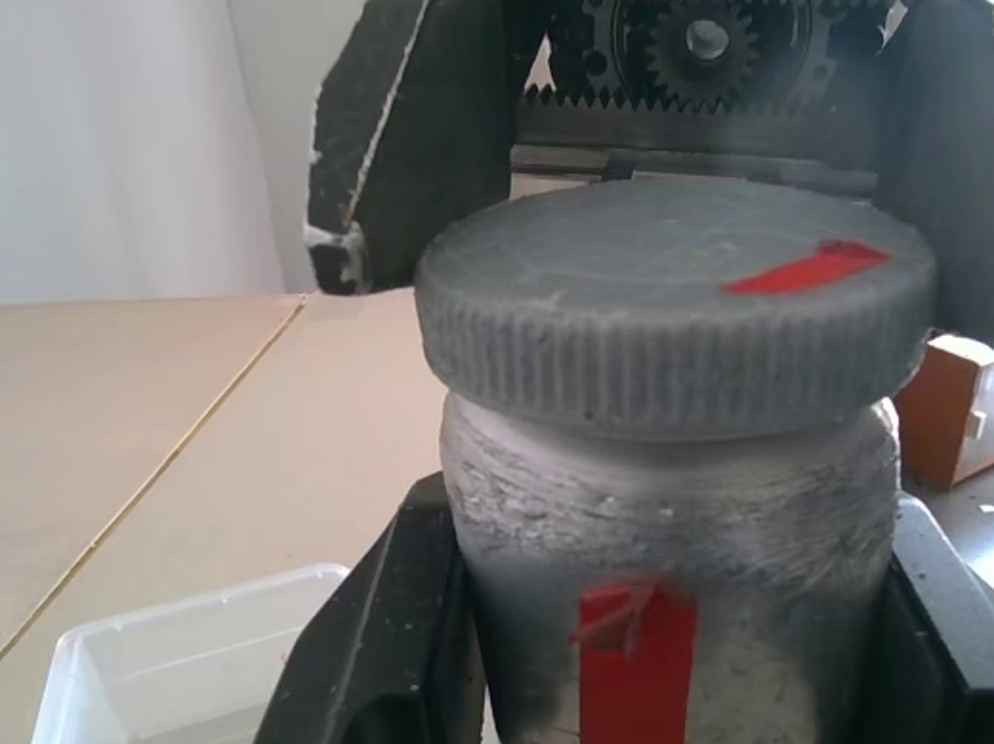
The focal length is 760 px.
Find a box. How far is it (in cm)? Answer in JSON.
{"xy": [159, 691], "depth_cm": 25.8}
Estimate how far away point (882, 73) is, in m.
0.10
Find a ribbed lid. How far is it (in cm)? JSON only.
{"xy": [571, 275], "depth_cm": 5.9}
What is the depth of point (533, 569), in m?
0.06
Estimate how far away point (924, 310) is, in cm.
6.0
